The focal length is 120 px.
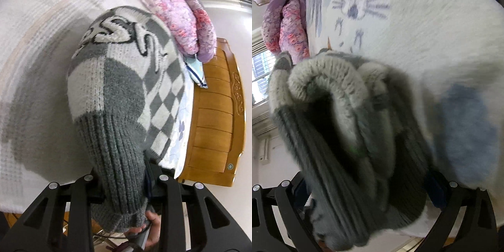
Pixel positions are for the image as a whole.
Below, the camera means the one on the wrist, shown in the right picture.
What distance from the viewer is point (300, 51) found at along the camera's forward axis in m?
0.404

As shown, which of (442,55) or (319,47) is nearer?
(442,55)

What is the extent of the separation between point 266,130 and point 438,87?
4110 millimetres

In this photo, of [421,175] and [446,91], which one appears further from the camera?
[421,175]

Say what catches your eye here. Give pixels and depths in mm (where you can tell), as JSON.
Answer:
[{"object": "quilt", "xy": [288, 29]}, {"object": "window", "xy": [255, 81]}, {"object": "bed", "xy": [445, 42], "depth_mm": 45}]

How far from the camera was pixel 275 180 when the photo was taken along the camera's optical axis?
5.763ft

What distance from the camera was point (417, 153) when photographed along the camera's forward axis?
0.292ft

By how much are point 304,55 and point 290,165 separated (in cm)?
273.1

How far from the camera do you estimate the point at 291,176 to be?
1.952m

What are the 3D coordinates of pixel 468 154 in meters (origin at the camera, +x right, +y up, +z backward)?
(0.059, -0.018, -0.059)

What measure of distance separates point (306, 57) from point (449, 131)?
0.638 m

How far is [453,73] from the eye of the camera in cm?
5.1

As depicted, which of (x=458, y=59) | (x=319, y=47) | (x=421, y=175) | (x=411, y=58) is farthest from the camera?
(x=319, y=47)

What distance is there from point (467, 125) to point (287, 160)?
325.3 centimetres

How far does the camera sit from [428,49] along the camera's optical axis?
0.183 ft

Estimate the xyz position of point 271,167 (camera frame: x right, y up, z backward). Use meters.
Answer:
(-2.640, -1.057, -1.950)

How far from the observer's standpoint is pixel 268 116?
2.294m

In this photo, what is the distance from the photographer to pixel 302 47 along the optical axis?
1.317 feet
